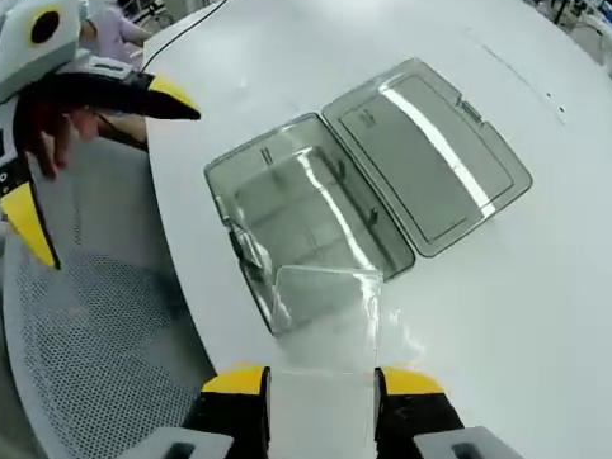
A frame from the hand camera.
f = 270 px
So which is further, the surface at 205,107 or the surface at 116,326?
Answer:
surface at 205,107
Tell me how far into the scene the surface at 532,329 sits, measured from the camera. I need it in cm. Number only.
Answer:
18.0
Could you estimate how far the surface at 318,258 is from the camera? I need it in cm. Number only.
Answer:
23.4
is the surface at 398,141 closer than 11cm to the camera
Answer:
No.
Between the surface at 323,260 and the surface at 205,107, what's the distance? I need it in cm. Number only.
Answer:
26.9
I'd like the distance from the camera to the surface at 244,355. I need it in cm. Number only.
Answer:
21.5
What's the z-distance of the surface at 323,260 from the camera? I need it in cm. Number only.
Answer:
23.2
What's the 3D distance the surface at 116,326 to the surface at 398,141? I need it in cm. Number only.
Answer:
30.8
